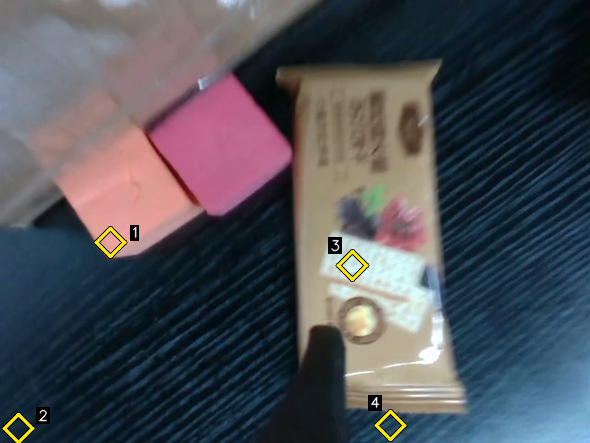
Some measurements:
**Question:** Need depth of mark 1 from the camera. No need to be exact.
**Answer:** 0.20 metres

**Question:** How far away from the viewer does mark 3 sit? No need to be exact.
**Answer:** 0.21 metres

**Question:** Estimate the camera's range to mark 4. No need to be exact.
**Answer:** 0.22 metres

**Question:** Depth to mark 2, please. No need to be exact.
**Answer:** 0.23 metres

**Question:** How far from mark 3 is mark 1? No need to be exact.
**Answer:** 0.09 metres

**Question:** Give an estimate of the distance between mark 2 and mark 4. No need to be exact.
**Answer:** 0.15 metres

